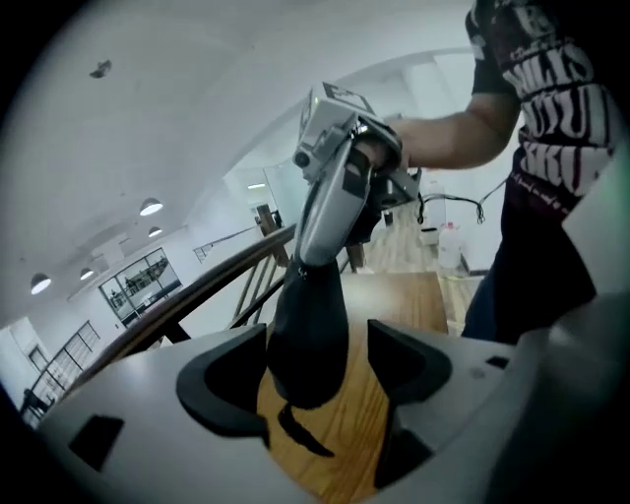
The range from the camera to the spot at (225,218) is 3.36 m.
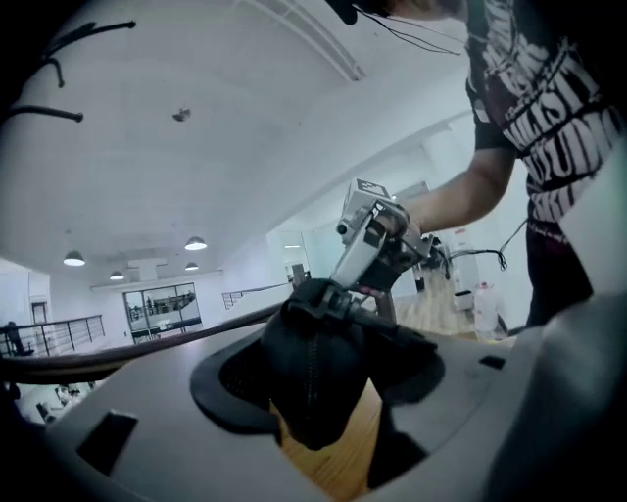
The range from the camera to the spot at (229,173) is 2.74 m.
